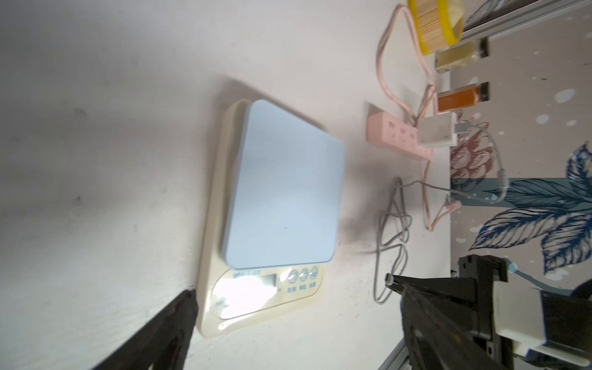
Q1. pointing at the pink power strip: required horizontal and vertical move
A1. Right: 155 millimetres; up: 0 millimetres

Q2. Is the scale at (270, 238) at a distance of less than 50 millimetres from the tips of the gripper fingers?
A2. Nope

Q3. How far ahead of your fingertips is the pink power strip, counting only the way the gripper faces?
A3. 265 millimetres

